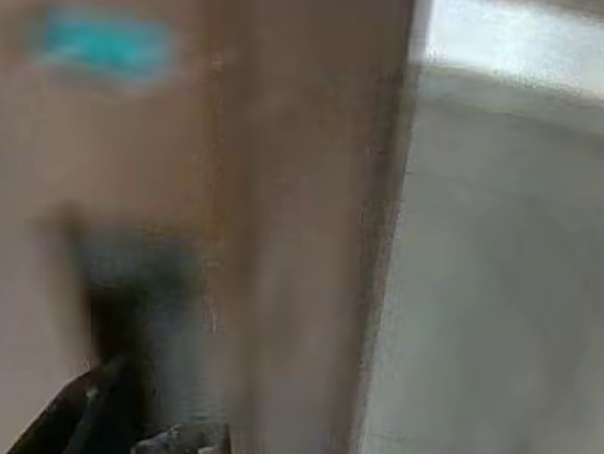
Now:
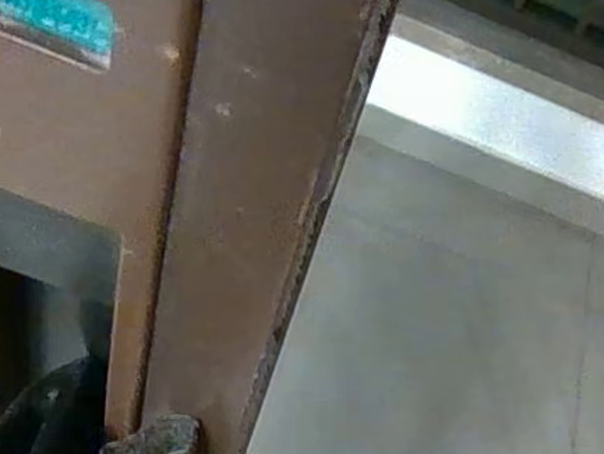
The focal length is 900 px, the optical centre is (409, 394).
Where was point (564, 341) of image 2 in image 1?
out of view
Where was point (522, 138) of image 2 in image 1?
out of view
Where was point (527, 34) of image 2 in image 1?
out of view
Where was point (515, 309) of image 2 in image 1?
out of view
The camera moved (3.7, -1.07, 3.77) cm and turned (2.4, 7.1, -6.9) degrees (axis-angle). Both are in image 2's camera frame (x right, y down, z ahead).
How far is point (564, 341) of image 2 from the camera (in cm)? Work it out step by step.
Same point in image 1: out of view, so can't triangulate
Depth ≈ 148.5 cm
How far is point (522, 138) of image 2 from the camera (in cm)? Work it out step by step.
Same point in image 1: out of view, so can't triangulate
Depth ≈ 168.9 cm
